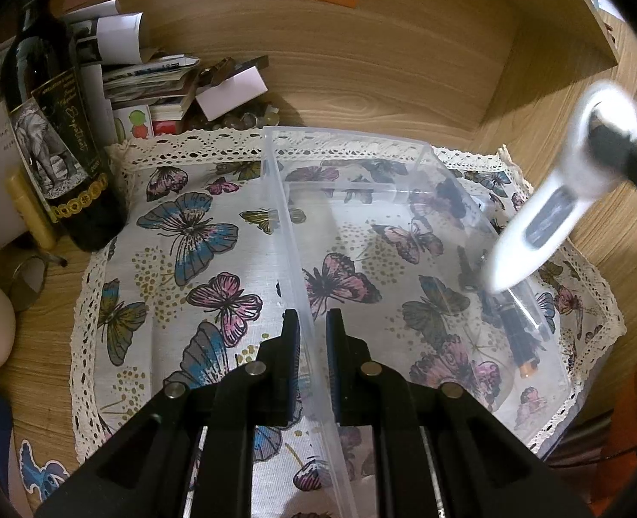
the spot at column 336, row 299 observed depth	191 millimeters.
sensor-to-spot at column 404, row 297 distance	203 millimeters.
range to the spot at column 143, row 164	206 millimeters.
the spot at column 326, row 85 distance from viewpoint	305 millimeters.
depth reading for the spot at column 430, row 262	232 millimeters.
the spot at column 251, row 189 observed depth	245 millimeters.
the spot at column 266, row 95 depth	295 millimeters.
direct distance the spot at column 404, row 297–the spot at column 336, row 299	57 millimeters.
